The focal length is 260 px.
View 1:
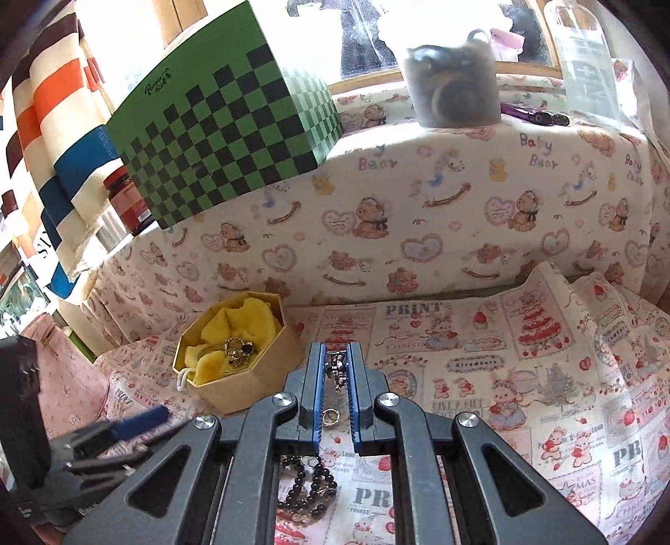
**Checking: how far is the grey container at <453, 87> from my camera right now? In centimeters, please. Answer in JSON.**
{"answer_cm": 13.3}

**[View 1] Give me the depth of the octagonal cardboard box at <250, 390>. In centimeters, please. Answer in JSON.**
{"answer_cm": 18.3}

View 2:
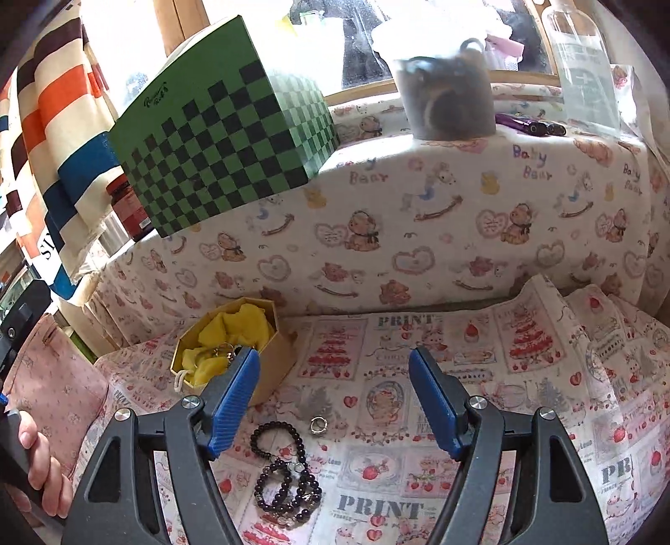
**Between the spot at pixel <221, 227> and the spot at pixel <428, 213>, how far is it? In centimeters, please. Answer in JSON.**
{"answer_cm": 18.3}

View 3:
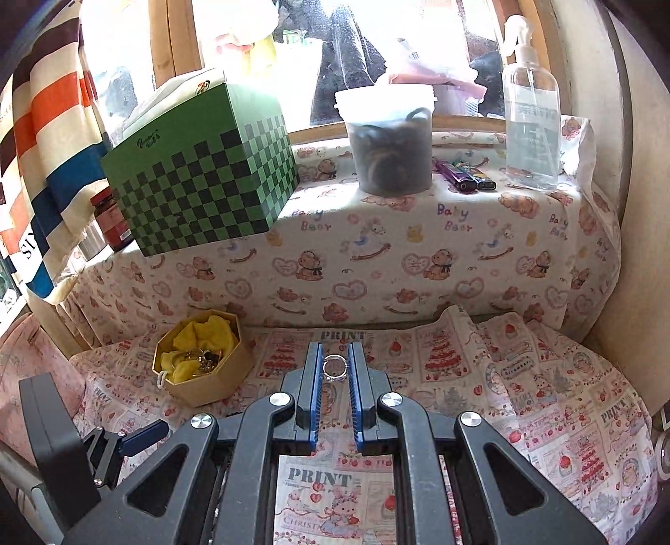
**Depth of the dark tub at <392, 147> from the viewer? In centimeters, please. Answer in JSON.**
{"answer_cm": 19.8}

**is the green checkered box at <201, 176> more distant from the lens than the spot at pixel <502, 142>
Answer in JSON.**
{"answer": false}

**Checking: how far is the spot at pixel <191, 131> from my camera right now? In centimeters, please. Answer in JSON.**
{"answer_cm": 15.3}

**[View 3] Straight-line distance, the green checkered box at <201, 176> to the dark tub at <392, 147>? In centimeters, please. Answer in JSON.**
{"answer_cm": 16.4}

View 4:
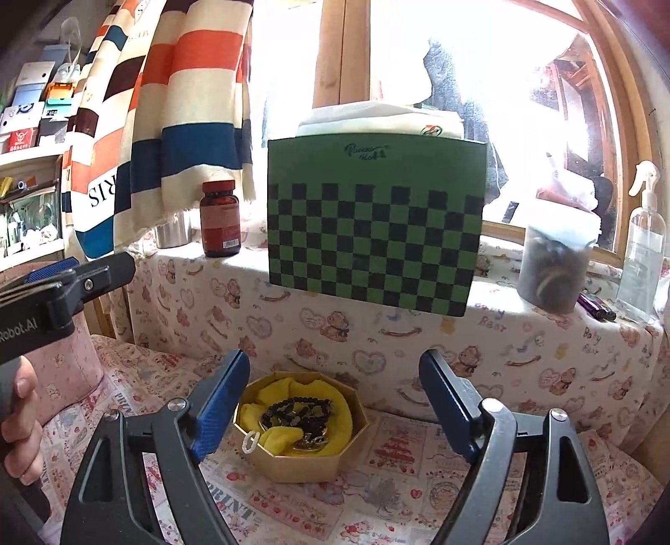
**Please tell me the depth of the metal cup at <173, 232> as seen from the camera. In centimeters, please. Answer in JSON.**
{"answer_cm": 37.7}

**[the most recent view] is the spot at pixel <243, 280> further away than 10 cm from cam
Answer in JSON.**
{"answer": true}

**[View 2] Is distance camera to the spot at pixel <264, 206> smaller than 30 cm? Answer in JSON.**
{"answer": true}

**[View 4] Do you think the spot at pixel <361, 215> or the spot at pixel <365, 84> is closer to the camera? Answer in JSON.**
{"answer": "spot at pixel <361, 215>"}

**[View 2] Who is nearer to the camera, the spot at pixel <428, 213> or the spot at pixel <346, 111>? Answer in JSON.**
{"answer": "spot at pixel <428, 213>"}

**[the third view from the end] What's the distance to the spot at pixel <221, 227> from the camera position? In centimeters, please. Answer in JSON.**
{"answer_cm": 22.4}

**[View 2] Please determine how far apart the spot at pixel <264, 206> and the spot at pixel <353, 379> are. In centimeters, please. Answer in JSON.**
{"answer_cm": 16.0}

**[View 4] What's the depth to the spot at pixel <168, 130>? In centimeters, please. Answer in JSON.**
{"answer_cm": 22.2}

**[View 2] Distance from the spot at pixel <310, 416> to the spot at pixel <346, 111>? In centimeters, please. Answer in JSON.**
{"answer_cm": 29.5}

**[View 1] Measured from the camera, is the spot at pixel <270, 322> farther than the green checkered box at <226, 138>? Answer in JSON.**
{"answer": true}

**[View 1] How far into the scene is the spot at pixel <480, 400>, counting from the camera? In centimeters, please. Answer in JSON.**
{"answer_cm": 14.0}

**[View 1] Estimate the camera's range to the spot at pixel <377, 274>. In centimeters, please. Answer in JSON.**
{"answer_cm": 23.7}

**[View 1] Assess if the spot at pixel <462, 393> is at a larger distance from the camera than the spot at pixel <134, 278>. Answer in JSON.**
{"answer": false}

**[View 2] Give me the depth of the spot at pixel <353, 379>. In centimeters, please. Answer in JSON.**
{"answer_cm": 19.8}

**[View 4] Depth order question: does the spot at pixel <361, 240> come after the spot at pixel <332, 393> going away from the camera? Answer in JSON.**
{"answer": false}

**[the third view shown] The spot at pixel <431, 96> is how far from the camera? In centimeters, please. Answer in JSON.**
{"answer_cm": 17.1}

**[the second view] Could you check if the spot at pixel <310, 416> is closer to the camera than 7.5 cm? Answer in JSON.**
{"answer": false}

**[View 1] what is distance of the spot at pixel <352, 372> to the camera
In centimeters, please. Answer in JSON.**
{"answer_cm": 9.8}

